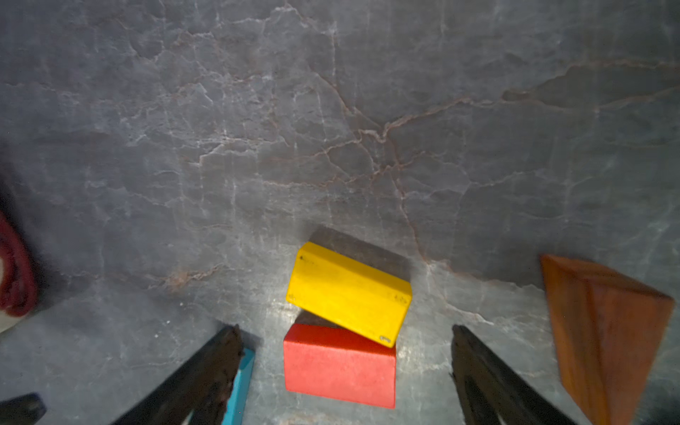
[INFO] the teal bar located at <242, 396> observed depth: 14.7 cm
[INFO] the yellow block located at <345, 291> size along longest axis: 5.9 cm
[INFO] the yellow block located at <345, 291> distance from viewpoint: 11.8 cm
